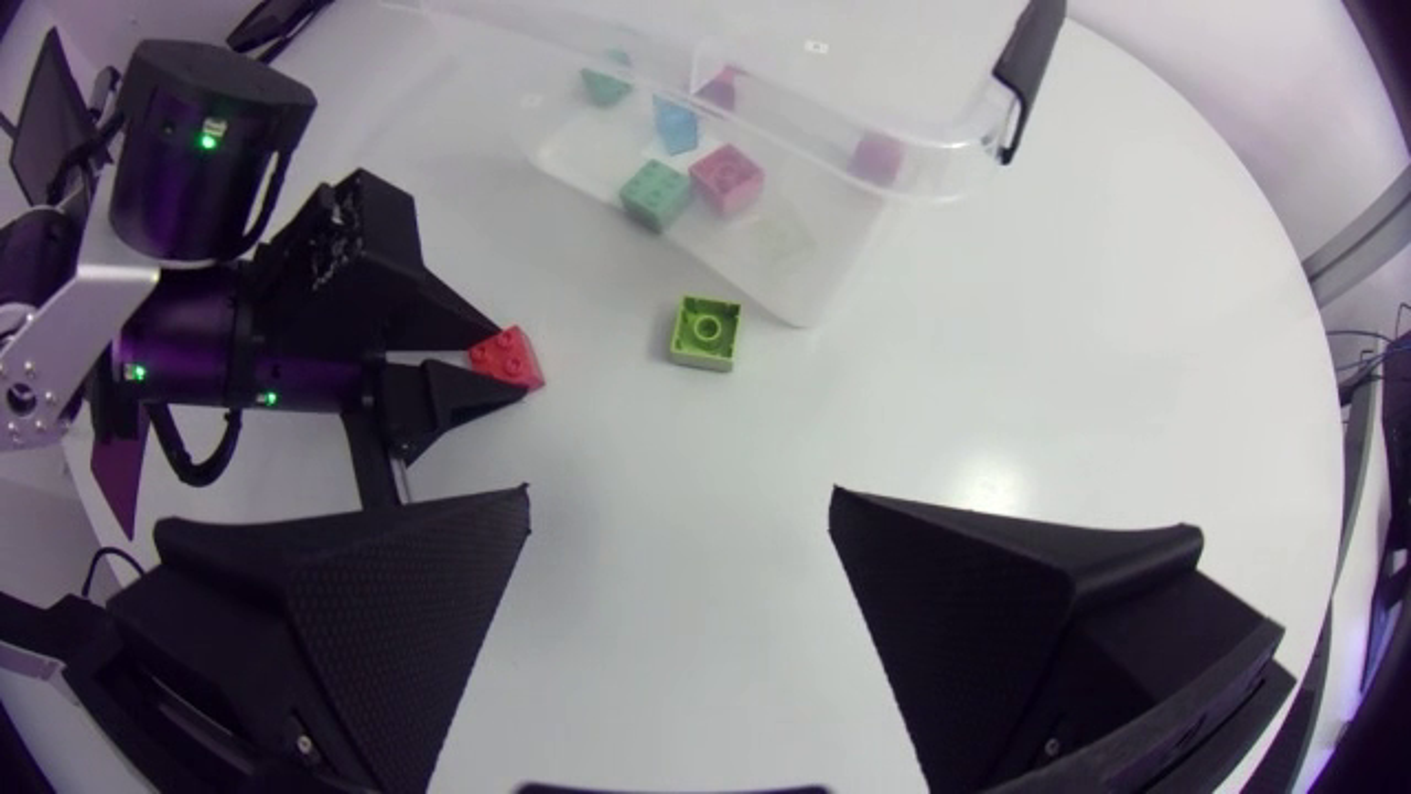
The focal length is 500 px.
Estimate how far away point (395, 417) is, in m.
0.167
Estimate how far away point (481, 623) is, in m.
0.079
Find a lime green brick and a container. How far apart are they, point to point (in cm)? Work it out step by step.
Lime green brick: pixel (708, 318), depth ≈ 25.2 cm
Container: pixel (860, 100), depth ≈ 31.8 cm
Offset across the image ≈ 21.1 cm
Depth offset = 31.8 − 25.2 = 6.6 cm
Distance = √(offset across the image² + depth offset²) = √(21.1² + 6.6²) = 22.1 cm
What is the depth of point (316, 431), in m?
0.275
